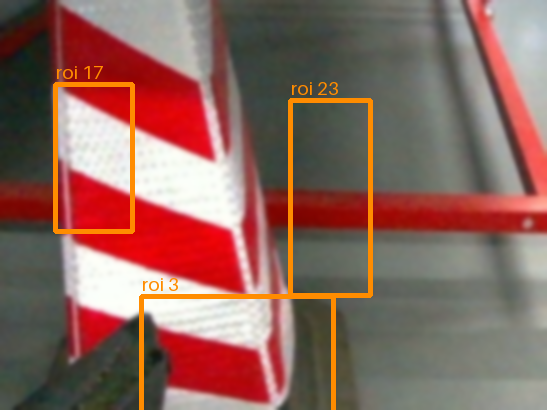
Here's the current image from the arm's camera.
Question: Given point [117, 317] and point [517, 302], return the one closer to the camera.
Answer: point [117, 317]

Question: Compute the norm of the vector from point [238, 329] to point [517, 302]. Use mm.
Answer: 471 mm

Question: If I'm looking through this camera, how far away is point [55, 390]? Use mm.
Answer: 87 mm

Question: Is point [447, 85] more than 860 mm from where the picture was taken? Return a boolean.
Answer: true

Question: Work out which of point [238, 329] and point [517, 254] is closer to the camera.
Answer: point [238, 329]

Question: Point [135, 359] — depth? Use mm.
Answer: 97 mm

